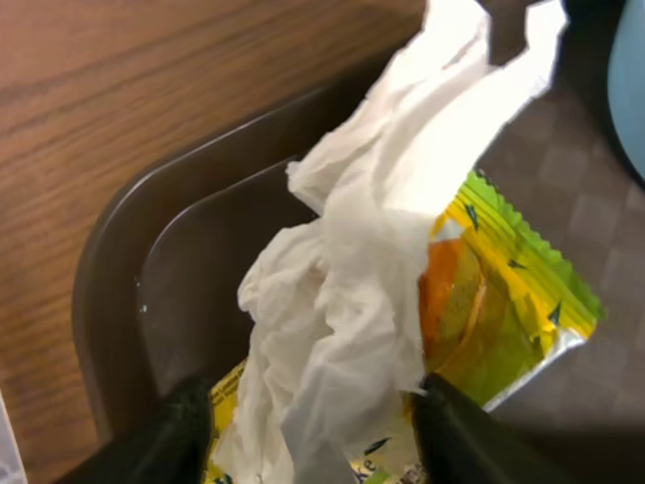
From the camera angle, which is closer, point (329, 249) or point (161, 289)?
point (329, 249)

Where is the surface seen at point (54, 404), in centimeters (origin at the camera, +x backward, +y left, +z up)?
(-14.9, 9.4, -5.7)

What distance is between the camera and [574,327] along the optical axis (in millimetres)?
91

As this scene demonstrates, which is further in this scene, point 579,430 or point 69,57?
point 69,57

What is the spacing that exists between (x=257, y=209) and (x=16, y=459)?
11.9 centimetres

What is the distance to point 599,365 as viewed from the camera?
0.122m

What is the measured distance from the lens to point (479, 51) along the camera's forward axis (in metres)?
0.094

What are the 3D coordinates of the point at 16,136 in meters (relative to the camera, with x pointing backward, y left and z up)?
(-0.175, 0.126, 0.044)

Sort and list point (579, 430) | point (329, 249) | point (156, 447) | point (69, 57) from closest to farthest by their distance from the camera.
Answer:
point (156, 447)
point (329, 249)
point (579, 430)
point (69, 57)

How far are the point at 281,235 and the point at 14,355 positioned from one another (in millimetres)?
123

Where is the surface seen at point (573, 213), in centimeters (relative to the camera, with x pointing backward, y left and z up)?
(-13.0, -7.4, 0.9)

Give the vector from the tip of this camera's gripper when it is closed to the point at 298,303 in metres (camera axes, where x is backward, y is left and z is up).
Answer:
(-0.001, 0.001, 0.020)

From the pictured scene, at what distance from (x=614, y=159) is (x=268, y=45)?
12.1 centimetres

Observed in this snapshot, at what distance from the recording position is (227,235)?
0.148 metres

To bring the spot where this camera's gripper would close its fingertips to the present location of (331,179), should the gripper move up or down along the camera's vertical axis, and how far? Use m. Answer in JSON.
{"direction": "up", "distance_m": 0.048}

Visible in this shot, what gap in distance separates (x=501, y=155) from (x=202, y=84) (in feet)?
0.360

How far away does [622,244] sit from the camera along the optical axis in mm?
126

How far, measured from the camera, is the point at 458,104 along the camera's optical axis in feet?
0.284

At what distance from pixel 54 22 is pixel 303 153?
130 millimetres

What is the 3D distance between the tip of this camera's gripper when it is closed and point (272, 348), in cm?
1.3

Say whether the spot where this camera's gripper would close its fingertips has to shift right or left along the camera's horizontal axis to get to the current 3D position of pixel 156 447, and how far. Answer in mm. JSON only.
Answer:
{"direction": "left", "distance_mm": 23}

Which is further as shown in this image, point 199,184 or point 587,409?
point 199,184

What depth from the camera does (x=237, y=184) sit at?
0.150 meters

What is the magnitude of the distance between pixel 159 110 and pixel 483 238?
12.9 centimetres

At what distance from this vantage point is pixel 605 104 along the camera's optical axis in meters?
0.134

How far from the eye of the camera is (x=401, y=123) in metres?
0.092

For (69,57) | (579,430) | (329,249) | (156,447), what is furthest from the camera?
(69,57)
